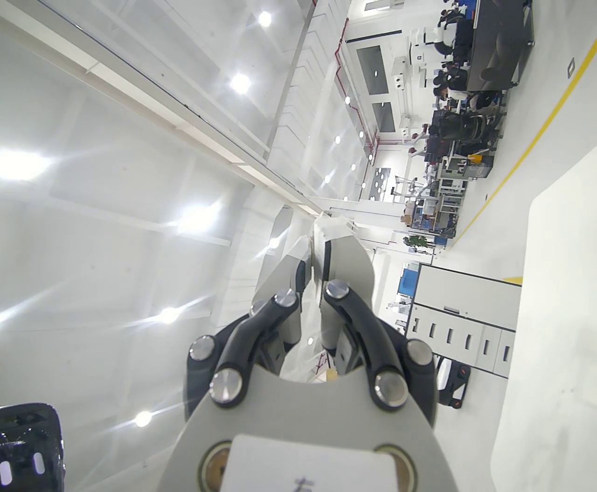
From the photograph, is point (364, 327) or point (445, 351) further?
point (445, 351)

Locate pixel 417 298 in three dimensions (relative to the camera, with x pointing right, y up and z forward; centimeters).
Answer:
(107.5, -60.8, 224.7)

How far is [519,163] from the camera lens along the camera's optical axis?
8.769 feet

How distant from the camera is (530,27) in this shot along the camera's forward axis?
2.375 m

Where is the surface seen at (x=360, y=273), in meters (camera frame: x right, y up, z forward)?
(0.026, -0.018, 0.114)

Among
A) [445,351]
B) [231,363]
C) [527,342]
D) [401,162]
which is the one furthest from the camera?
[401,162]

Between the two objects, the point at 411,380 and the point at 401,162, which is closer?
the point at 411,380

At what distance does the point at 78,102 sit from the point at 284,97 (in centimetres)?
333.2

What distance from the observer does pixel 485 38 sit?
8.688 ft

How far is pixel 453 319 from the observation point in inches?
82.33

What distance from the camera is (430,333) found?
2117mm

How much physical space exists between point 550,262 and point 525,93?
377.1cm

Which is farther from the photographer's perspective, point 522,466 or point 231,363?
point 522,466

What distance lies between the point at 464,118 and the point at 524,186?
2158 mm

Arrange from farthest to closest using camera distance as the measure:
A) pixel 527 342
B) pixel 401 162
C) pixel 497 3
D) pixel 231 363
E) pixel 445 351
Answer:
pixel 401 162
pixel 497 3
pixel 445 351
pixel 527 342
pixel 231 363

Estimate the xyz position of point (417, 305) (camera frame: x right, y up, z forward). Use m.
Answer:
(1.067, -0.673, 2.228)

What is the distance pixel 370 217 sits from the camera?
20.501ft

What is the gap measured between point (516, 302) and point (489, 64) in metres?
3.144

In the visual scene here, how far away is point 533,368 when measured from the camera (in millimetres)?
381

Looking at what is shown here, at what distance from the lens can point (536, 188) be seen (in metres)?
2.126

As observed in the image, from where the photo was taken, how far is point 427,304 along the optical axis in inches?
86.54

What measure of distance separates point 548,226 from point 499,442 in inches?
17.83

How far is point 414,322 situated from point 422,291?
12.17 inches
